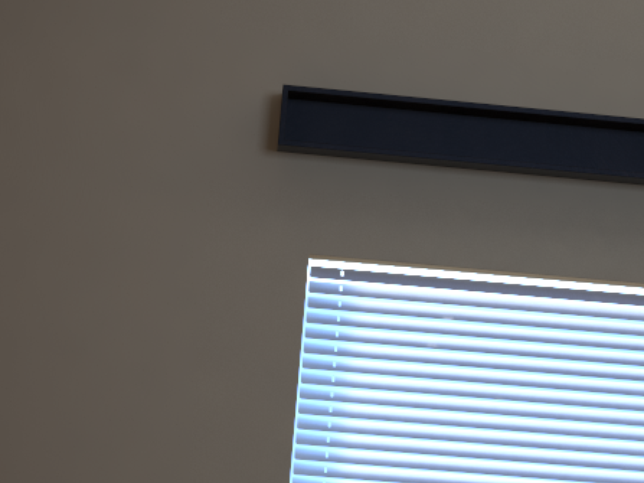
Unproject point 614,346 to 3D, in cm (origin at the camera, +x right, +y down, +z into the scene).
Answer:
(117, 42, 510)

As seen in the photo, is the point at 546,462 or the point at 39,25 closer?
the point at 39,25

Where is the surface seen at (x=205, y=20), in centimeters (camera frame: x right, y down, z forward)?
(-43, -81, 473)

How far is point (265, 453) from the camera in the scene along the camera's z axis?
4.67 metres

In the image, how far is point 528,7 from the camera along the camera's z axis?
4.79 meters

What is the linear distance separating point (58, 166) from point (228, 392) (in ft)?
3.39

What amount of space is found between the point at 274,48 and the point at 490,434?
5.71 ft

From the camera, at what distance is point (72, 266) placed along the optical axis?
4665mm

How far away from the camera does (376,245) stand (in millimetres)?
4723

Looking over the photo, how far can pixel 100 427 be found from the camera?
4.64 m

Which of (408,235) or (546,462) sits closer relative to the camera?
(408,235)

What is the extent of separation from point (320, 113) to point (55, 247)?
1084 mm

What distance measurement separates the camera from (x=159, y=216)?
15.4ft

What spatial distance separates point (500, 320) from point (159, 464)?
4.81ft

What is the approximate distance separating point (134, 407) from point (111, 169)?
2.86 feet

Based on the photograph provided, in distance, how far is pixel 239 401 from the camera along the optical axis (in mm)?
4673

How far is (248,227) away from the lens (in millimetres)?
4703

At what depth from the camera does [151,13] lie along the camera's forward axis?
15.5 feet

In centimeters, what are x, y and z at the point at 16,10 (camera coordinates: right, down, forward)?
(-111, -84, 470)

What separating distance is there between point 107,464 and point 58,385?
0.34m

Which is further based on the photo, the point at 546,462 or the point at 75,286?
the point at 546,462
